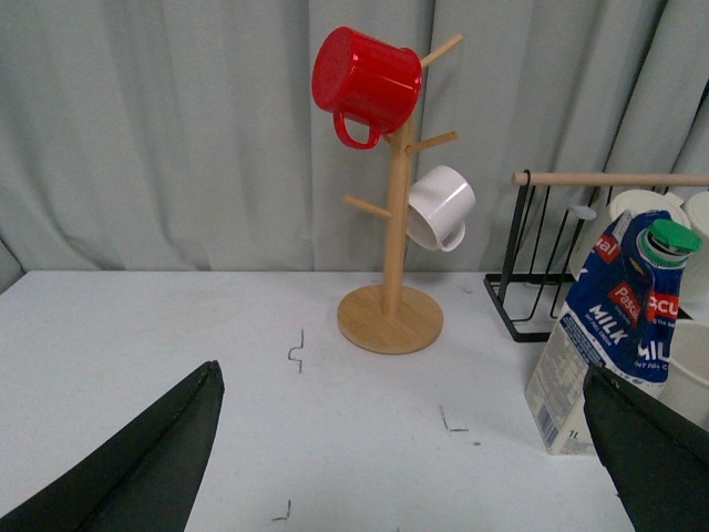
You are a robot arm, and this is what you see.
Which way, and how far, should the hand shift sideways to be centered on the cup near (441, 196)? In centimeters, please. Leave out the unit. Use signs: + is left.

-8.2

What distance is the cup near (441, 196) from the camera at? In centimeters, please. Leave out the unit.

45.9

